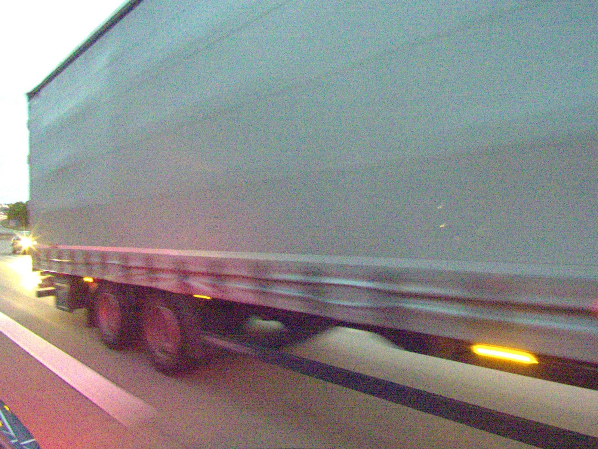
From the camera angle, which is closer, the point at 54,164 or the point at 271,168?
the point at 271,168

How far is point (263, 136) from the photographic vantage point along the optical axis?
2.72m

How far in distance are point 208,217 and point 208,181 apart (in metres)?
0.30

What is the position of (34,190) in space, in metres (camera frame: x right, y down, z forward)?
(-4.50, -0.57, 6.27)

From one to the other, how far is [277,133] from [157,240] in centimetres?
188

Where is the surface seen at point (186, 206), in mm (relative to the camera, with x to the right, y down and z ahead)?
(-1050, -161, 3463)

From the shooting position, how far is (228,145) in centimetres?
297

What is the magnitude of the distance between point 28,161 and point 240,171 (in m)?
5.84

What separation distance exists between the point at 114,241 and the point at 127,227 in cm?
36

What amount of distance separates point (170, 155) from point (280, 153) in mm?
1345

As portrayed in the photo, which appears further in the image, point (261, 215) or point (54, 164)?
point (54, 164)

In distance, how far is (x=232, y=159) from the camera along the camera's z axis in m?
2.94

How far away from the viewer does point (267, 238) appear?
2.72 meters

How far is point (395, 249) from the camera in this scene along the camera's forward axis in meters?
1.94

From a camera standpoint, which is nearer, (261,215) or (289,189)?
(289,189)

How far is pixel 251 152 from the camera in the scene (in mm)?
2795

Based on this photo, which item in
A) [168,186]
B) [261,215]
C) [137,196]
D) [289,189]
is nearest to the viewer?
[289,189]

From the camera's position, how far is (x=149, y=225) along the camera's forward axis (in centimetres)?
381

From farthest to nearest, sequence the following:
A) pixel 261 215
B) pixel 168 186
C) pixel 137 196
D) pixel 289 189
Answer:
pixel 137 196 → pixel 168 186 → pixel 261 215 → pixel 289 189

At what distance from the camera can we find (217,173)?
3.08 meters

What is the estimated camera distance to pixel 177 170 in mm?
3367

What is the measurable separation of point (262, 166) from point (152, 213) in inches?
64.8

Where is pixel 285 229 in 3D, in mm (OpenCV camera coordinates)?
(-93, 38, 2580)
